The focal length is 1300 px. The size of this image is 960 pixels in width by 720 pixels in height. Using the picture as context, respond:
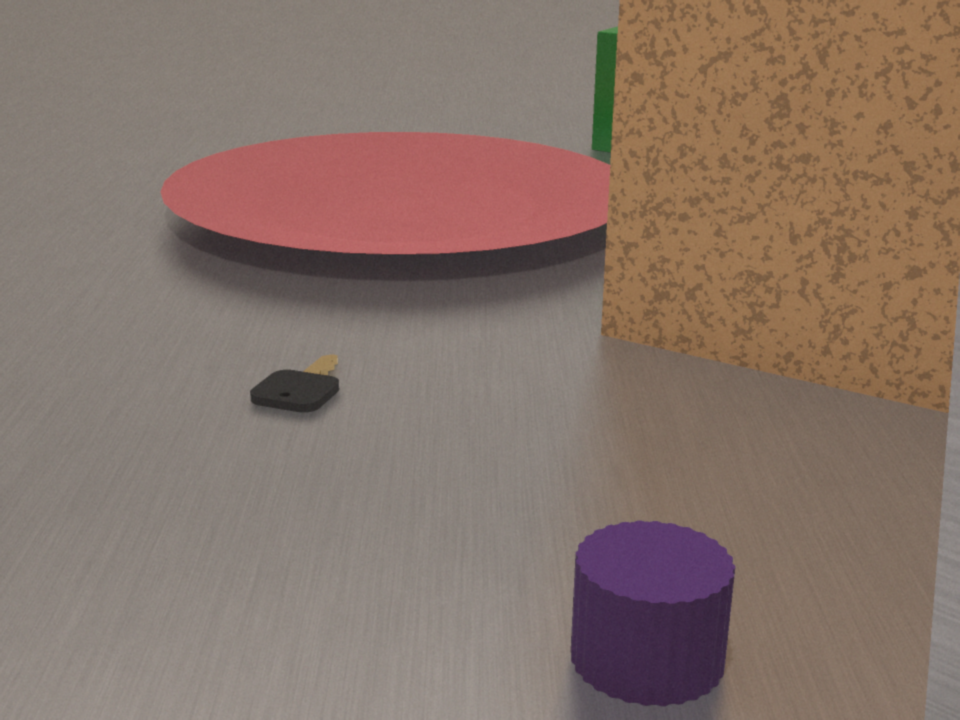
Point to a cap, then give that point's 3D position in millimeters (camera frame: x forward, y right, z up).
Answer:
(651, 612), at (310, 41, -60)

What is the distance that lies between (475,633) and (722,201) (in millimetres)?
229

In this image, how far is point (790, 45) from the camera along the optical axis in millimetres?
472

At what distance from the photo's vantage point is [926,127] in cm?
45.6

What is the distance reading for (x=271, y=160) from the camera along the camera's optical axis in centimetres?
78.4

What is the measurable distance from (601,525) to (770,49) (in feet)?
0.64

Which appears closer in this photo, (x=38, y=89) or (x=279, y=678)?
(x=279, y=678)

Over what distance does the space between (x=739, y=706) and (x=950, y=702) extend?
0.10 m

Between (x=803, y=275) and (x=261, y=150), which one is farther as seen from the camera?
(x=261, y=150)

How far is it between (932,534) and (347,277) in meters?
0.31

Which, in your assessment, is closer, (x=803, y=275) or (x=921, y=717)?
(x=921, y=717)

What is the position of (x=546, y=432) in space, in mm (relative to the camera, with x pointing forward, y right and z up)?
(464, 24, -26)

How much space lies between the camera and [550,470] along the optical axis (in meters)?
0.44

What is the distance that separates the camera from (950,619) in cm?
21.2

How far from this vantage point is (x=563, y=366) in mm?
521

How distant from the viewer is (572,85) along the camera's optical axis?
1.09m

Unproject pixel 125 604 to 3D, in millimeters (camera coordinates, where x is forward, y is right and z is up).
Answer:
(357, -98, -67)

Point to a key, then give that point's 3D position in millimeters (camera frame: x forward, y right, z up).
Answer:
(298,387), at (488, -68, -10)

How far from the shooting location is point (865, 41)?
1.503 ft
